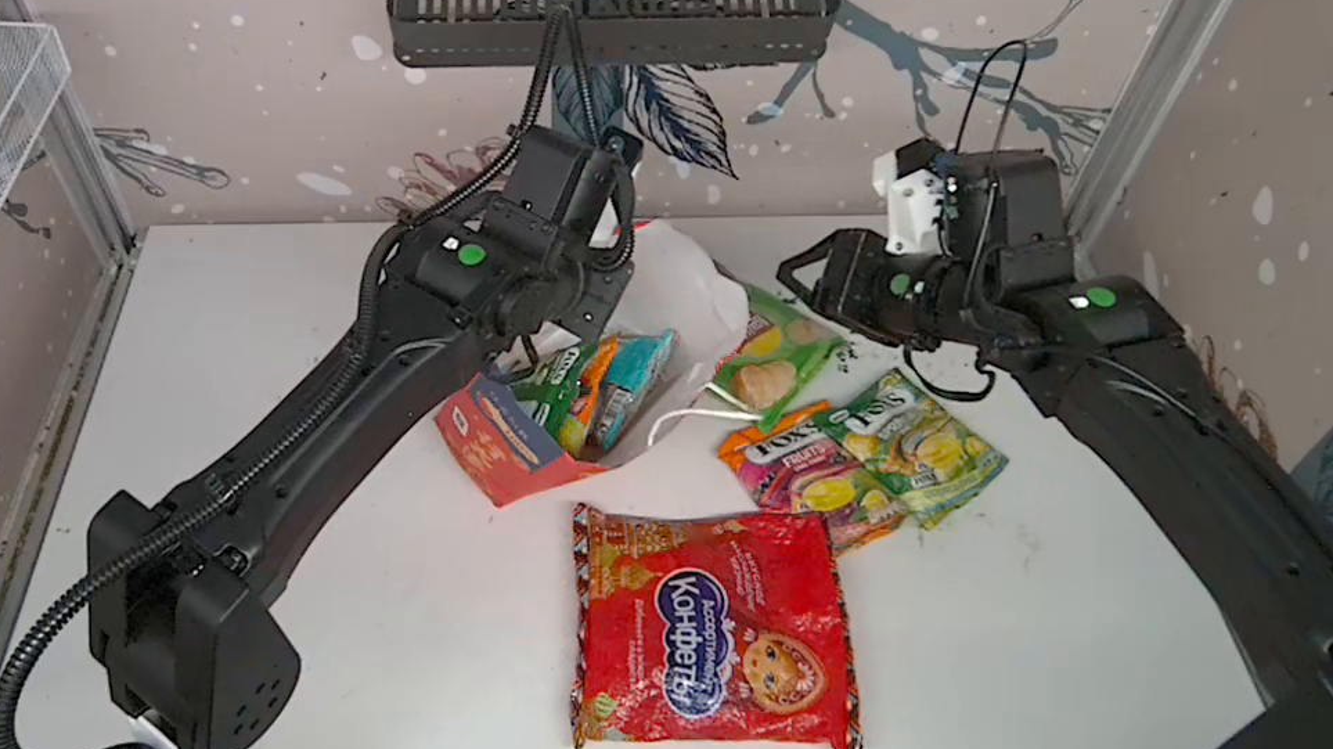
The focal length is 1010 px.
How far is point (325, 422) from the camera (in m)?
0.510
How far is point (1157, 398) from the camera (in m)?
0.524
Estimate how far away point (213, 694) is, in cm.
46.8
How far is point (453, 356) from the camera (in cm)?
54.9
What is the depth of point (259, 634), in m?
0.478
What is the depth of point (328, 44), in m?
1.088
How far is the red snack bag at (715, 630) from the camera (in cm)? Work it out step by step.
Real span ≈ 23.4 cm
Edges: (577, 625), (853, 634)
Span in pixels = sqrt((853 - 577)^2 + (634 - 625)^2) = 276 px
Depth = focal length * real span / span in pixels = 1010 * 23.4 / 276 = 85.6 cm
